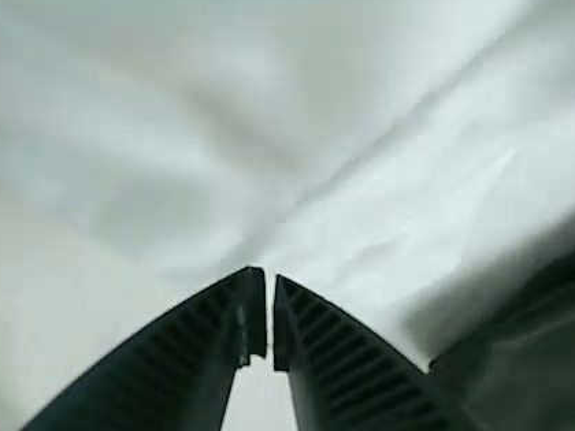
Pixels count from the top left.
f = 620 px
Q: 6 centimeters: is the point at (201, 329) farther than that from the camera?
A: Yep
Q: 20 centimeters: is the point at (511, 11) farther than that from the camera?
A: Nope
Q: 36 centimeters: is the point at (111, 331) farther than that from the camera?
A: Nope
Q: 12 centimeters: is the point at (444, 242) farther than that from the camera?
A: Yep
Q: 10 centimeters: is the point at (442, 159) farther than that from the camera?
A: Yep
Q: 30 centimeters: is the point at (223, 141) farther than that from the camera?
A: Nope
